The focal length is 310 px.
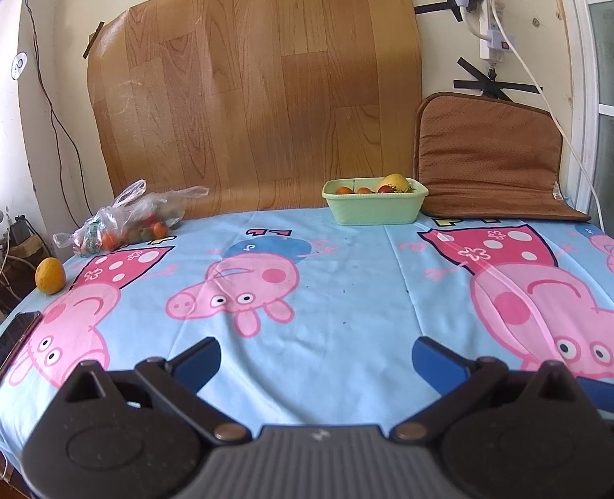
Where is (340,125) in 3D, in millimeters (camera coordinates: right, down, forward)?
(64, -247, 574)

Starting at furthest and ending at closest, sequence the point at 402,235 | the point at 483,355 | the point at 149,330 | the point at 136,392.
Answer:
1. the point at 402,235
2. the point at 149,330
3. the point at 483,355
4. the point at 136,392

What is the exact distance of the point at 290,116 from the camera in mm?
569

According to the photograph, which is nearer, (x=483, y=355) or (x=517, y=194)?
(x=483, y=355)

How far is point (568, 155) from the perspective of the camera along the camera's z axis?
0.515m

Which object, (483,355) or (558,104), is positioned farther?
(558,104)

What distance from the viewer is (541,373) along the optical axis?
0.216ft

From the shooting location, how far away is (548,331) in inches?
8.33

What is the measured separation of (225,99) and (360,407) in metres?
0.598

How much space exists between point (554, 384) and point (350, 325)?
214 millimetres

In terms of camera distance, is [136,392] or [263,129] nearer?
[136,392]

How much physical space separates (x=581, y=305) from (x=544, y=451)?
0.319 metres

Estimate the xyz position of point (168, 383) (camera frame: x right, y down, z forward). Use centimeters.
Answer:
(-4.0, 3.8, 7.5)

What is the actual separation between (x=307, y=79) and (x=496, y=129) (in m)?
0.397

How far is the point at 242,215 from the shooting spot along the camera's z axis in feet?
1.976

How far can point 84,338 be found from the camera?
285 millimetres

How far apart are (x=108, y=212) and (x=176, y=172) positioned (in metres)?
0.192

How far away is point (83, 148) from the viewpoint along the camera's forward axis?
2.076 ft

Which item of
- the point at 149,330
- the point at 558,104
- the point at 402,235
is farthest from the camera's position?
the point at 558,104

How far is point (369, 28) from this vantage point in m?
0.461

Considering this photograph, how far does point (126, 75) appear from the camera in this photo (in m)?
0.535

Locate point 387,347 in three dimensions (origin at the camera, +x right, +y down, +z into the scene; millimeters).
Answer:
(67, 81, 241)

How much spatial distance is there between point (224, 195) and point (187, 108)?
21.6 centimetres
